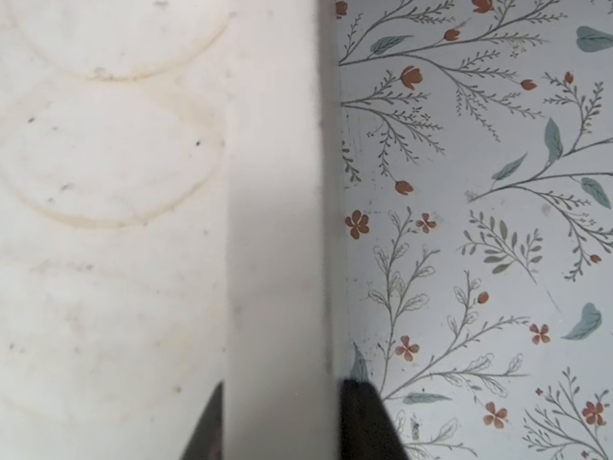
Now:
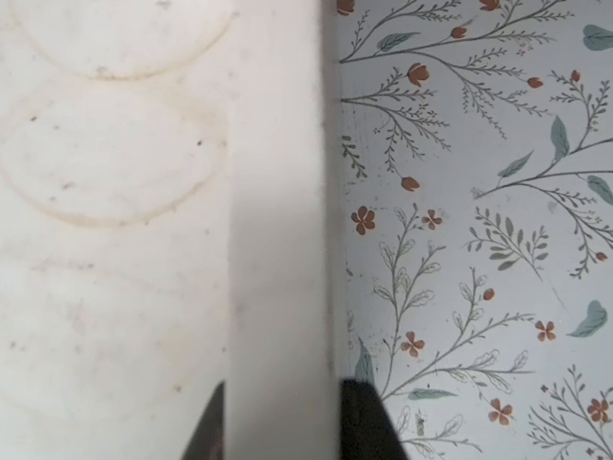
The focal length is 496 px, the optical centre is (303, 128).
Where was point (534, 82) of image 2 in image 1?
[527, 84]
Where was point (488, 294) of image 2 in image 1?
[482, 297]
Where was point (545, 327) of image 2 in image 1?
[540, 330]
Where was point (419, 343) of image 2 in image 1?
[414, 347]
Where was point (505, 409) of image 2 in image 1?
[500, 413]
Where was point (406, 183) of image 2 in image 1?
[400, 187]
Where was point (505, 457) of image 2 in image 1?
out of view
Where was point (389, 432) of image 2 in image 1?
on the gripper
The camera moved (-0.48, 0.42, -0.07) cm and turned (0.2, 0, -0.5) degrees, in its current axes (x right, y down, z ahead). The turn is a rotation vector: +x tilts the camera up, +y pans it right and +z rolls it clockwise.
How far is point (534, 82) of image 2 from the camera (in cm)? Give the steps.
In image 1: (527, 84)
Lens distortion: small
With the camera's turn undone = (527, 84) rotated by (-0.2, 0, 0.5) degrees = (527, 88)
Disparity in x = 527 − 534 = -7 px, too small to triangulate
Estimated depth ≈ 35.1 cm
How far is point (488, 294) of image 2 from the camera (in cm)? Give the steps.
In image 1: (482, 297)
Lens distortion: small, but non-square pixels can throw off triangulation
Estimated depth ≈ 32.4 cm
